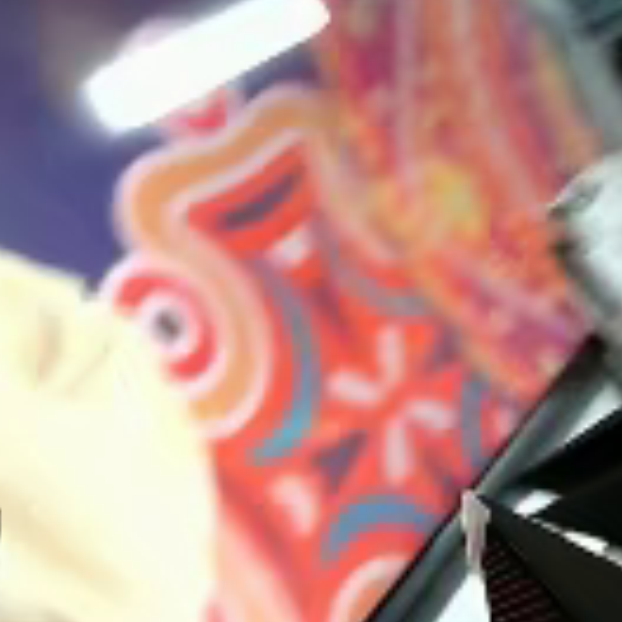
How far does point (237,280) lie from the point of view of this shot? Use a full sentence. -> The distance between the lens and point (237,280) is 68.0 centimeters.
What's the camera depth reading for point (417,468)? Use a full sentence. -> The z-distance from the camera to point (417,468) is 74.9 centimeters.
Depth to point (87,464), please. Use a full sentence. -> In camera coordinates, point (87,464) has a depth of 55.7 centimeters.
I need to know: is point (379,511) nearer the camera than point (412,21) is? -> yes
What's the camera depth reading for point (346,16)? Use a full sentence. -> The distance between the lens and point (346,16) is 84.0 centimeters.
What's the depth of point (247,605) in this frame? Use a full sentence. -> Measured from the camera, point (247,605) is 61.7 centimeters away.
